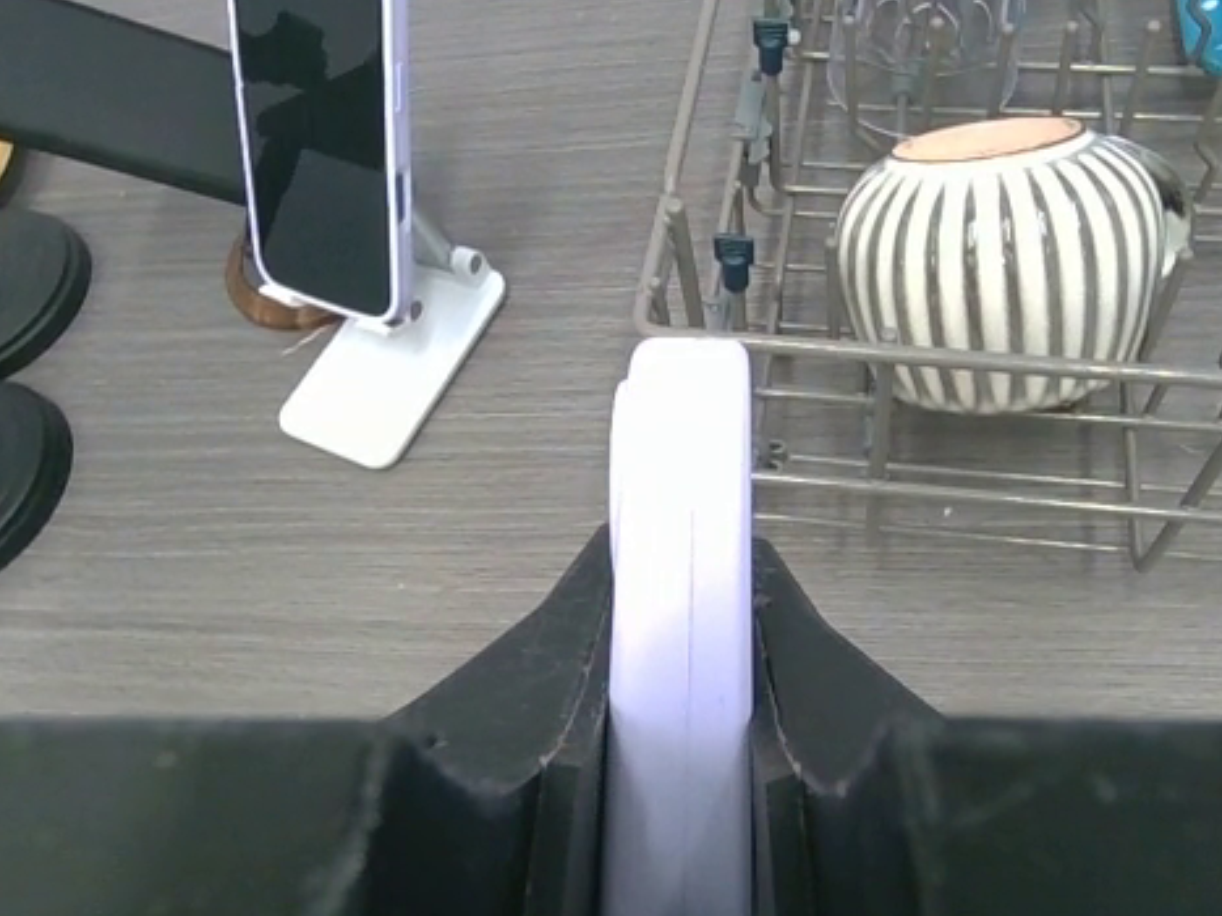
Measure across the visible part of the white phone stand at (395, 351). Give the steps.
Real size ≈ 10.8 cm
Edge pixels: (330, 450), (465, 248)
Size in the image = sqrt((465 - 330)^2 + (450 - 248)^2) = 243 px
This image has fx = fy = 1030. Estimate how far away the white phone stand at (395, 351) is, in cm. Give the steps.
Depth = focal length * real size / size in the image = 1030 * 10.8 / 243 = 45.8 cm
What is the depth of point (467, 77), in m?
0.56
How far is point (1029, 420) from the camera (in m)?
0.41
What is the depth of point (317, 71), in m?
0.37
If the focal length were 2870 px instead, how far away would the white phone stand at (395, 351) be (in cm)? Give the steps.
Depth = focal length * real size / size in the image = 2870 * 10.8 / 243 = 127.6 cm
